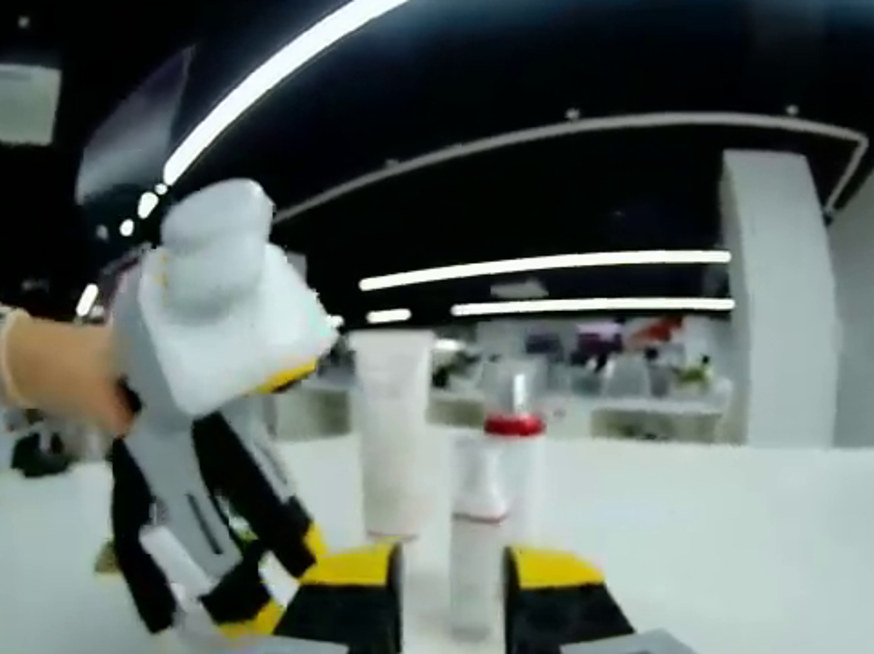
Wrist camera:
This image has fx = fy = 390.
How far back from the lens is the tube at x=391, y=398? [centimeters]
27.3 cm
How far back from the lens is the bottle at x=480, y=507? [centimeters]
18.9 cm
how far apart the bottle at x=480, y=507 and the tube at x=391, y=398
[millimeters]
114 mm
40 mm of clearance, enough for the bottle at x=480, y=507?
yes
